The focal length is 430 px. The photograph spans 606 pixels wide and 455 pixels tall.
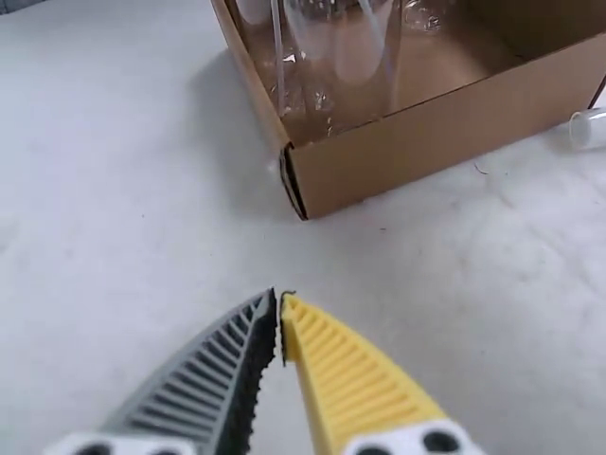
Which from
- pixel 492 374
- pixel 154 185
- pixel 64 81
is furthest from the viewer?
pixel 64 81

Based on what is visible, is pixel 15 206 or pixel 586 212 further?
pixel 15 206

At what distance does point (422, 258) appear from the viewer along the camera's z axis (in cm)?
19.1

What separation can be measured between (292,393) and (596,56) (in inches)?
7.55

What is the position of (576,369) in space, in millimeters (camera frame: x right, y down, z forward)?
(100, 52, 158)

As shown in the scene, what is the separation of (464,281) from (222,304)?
0.106 metres

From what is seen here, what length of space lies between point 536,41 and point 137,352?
0.823 ft

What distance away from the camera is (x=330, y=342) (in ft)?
0.358

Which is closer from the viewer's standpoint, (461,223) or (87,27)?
(461,223)

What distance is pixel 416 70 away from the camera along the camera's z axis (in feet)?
0.840

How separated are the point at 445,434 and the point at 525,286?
120 millimetres

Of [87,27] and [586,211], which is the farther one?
[87,27]

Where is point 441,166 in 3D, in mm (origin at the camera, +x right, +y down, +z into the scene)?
(68, -31, 211)

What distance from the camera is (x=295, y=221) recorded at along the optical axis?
21.1 centimetres

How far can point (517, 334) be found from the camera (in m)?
0.168

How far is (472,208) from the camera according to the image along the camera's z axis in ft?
0.660

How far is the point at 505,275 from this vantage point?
7.13 inches

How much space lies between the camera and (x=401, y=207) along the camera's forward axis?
207mm

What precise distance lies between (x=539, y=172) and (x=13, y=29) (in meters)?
0.415

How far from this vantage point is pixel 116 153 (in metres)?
0.258

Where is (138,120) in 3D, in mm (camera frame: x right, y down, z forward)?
(-105, -68, 271)

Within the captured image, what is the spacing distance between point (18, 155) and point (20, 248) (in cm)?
7.6

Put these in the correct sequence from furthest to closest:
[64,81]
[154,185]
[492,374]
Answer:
[64,81]
[154,185]
[492,374]
